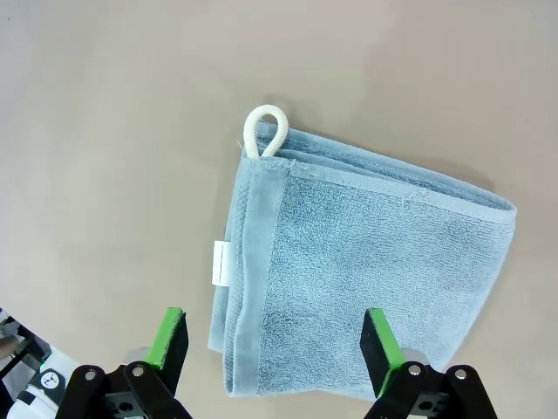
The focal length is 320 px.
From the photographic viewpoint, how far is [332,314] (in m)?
0.203

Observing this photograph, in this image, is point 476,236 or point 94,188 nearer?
point 476,236

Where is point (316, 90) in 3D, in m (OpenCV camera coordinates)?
(0.020, -0.069, 0.163)

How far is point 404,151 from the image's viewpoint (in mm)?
166

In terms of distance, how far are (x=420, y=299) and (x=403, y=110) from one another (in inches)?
4.87

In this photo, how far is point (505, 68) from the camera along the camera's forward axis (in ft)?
0.442

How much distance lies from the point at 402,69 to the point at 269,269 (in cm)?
14.1

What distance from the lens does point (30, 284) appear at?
288 millimetres

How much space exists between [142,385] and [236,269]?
0.121 metres

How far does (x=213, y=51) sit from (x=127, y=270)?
0.181 m

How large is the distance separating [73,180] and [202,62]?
0.145 m

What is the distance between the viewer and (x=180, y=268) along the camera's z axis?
0.225 meters

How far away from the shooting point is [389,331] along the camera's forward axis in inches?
4.31

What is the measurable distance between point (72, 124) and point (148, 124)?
75 mm

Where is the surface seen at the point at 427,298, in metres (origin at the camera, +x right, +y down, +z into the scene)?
(0.100, 0.056, 0.194)

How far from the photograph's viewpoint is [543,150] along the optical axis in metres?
0.145

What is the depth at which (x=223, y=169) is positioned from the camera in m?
0.191

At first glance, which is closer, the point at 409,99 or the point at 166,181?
the point at 409,99

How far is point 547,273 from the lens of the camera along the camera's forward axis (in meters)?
0.171

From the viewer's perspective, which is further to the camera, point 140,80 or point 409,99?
point 140,80

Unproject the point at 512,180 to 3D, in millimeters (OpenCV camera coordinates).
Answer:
(144, -22, 157)
